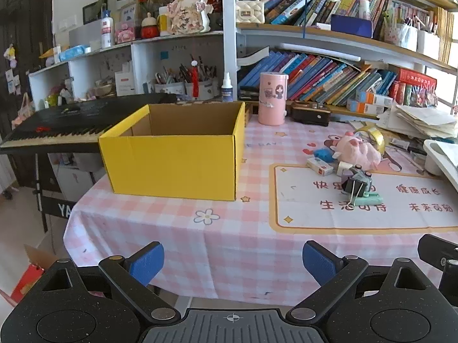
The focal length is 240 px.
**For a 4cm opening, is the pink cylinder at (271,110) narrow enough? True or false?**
false

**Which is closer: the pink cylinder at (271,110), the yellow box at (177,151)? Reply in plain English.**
Looks like the yellow box.

